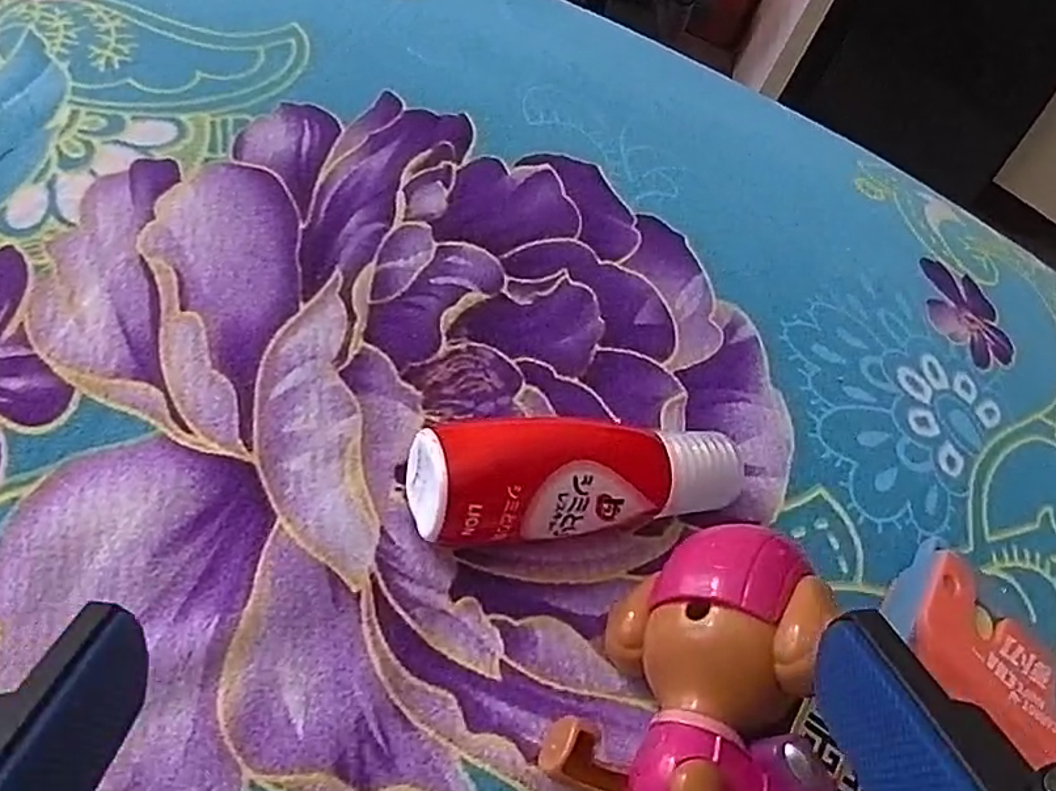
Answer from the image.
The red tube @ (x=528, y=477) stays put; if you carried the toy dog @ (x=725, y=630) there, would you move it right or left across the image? Left
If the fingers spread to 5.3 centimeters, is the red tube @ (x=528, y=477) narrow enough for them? Yes
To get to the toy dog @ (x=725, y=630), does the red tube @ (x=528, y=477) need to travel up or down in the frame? Down
